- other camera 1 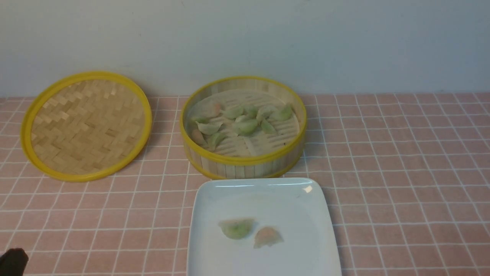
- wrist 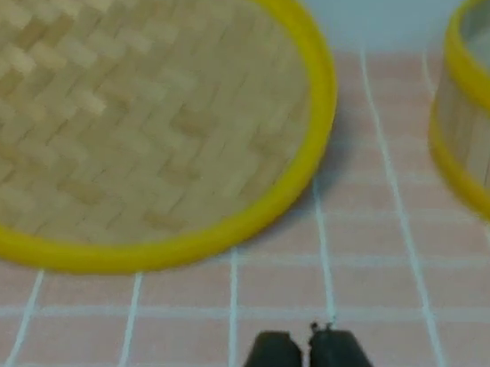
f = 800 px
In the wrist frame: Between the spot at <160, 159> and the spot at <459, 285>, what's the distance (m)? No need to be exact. around 0.19 m
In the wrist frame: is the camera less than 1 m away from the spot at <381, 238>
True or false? true
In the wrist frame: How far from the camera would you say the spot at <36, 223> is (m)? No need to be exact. around 0.43 m
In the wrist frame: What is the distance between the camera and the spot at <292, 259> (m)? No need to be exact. around 0.42 m
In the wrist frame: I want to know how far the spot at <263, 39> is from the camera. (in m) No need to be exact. around 0.53 m
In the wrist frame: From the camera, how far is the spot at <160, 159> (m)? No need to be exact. around 0.48 m
